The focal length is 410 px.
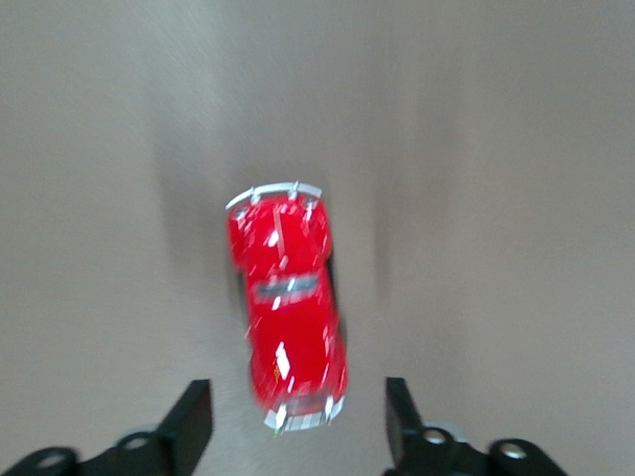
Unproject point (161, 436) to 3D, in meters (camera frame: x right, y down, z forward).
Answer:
(-0.046, 0.058, 0.118)

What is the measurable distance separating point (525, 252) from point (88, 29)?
0.238m

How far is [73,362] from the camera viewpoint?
19.6 cm

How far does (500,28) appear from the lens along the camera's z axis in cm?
20.0

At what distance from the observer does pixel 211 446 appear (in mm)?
207

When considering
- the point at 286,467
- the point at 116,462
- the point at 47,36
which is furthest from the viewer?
the point at 286,467

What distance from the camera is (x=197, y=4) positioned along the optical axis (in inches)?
7.24

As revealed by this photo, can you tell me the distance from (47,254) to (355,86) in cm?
16.5

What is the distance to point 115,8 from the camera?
0.593ft

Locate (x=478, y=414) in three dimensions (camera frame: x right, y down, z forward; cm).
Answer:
(9.0, 9.9, 22.1)

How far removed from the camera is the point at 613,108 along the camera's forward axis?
211 mm

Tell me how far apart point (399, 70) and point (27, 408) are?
244 mm

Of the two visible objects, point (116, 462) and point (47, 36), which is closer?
point (116, 462)

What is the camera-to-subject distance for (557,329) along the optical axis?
221 mm

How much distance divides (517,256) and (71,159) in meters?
0.226

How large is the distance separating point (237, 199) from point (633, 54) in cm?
21.9

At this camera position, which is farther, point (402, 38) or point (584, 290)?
point (584, 290)

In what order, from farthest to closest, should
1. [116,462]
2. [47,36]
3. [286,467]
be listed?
1. [286,467]
2. [47,36]
3. [116,462]

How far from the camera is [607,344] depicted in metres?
0.225

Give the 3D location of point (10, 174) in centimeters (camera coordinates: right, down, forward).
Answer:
(-13.8, -2.8, 18.4)

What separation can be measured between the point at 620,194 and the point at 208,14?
0.760ft

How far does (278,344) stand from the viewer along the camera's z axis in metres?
0.169
